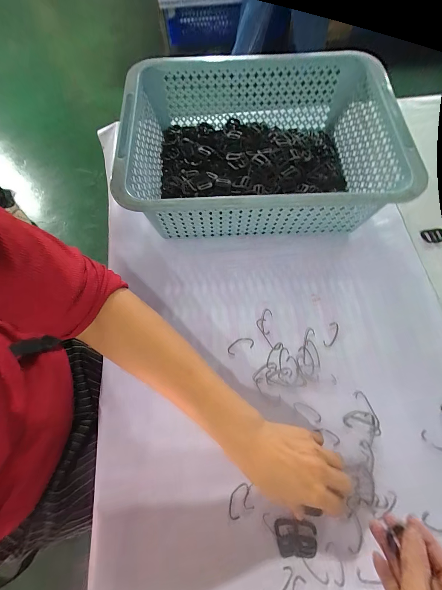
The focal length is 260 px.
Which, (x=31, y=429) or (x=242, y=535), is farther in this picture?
(x=31, y=429)

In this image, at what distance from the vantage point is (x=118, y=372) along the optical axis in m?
0.330

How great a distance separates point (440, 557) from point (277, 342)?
238 millimetres

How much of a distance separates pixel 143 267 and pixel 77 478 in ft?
1.017

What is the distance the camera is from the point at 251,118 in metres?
0.470

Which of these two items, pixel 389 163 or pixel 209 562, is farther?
pixel 389 163

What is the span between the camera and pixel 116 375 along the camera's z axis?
1.081 ft

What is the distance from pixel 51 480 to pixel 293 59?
2.262 feet

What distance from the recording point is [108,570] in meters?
0.276

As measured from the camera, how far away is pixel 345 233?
0.411m

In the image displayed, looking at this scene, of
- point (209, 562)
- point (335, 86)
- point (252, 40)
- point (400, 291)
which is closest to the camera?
point (209, 562)

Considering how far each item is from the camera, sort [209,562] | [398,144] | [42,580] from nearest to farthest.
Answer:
[209,562] → [398,144] → [42,580]

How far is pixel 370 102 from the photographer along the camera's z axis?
0.382 metres

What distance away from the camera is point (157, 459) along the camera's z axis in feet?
1.032

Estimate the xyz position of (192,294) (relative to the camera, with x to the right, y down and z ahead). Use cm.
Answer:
(-4.3, 0.0, 39.5)

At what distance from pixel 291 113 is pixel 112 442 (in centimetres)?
58.6

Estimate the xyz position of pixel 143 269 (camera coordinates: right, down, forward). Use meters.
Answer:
(-0.122, -0.041, 0.409)

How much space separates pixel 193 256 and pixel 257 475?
299 mm

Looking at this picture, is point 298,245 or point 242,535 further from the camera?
point 298,245

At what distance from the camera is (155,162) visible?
43.2 cm

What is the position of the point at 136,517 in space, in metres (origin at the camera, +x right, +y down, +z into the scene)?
(-0.096, 0.253, 0.295)

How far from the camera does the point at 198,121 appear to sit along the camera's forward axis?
473 mm

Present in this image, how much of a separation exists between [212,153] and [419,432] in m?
0.502
